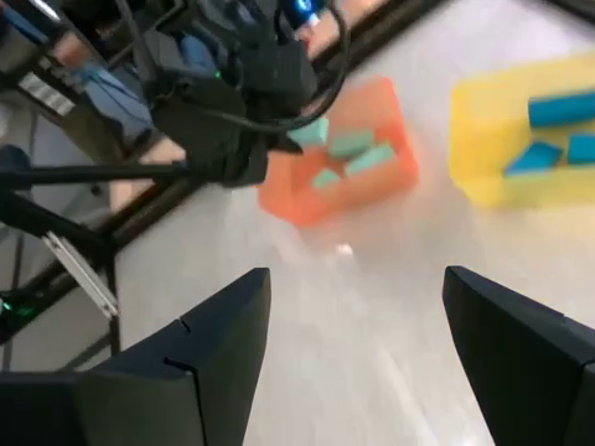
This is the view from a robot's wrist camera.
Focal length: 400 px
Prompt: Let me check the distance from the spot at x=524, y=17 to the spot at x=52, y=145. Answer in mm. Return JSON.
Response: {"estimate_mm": 3398}

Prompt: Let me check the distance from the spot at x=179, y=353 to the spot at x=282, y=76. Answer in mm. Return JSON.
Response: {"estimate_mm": 310}

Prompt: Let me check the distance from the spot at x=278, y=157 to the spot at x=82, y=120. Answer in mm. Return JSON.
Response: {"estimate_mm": 1496}

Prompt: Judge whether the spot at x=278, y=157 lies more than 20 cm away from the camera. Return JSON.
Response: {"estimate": true}

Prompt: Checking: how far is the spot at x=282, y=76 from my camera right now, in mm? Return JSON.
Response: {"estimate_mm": 339}

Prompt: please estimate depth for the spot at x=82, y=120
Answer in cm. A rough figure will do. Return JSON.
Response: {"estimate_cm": 172}

